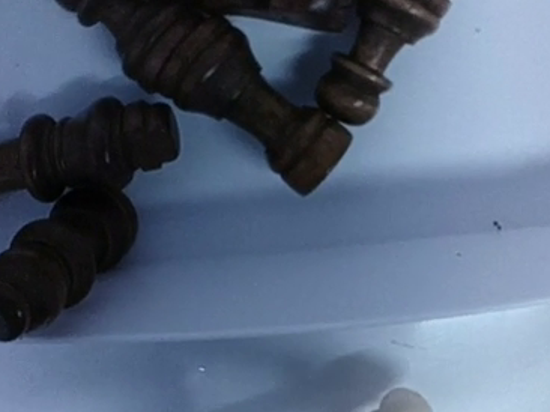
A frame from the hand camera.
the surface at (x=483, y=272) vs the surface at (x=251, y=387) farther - The surface at (x=251, y=387)
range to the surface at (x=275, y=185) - 0.098 m
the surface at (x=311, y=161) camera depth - 0.083 m
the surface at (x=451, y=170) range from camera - 0.097 m
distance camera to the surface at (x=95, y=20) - 0.081 m
